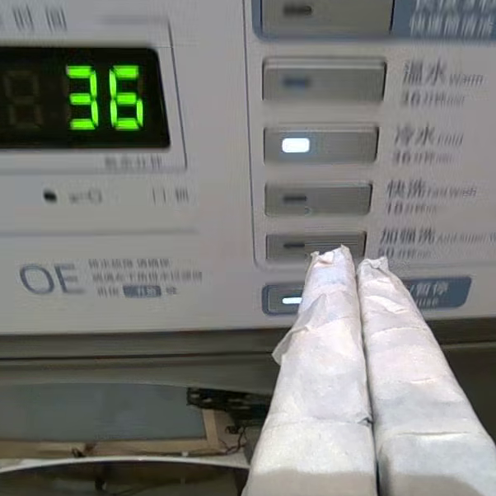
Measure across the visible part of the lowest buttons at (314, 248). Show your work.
Real size ≈ 2.8 cm
Edge pixels: (266, 249), (364, 247)
Size in the image = √((364 − 266)² + (249 − 247)²) = 98 px
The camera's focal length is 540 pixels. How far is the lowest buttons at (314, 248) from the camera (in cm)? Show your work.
Depth = focal length × real size ÷ size in the image = 540 × 2.8 ÷ 98 = 15.4 cm
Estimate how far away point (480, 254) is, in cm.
16.1
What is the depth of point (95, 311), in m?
0.160
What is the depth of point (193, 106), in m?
0.120
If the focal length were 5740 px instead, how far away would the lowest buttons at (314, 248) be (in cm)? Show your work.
Depth = focal length × real size ÷ size in the image = 5740 × 2.8 ÷ 98 = 164.0 cm
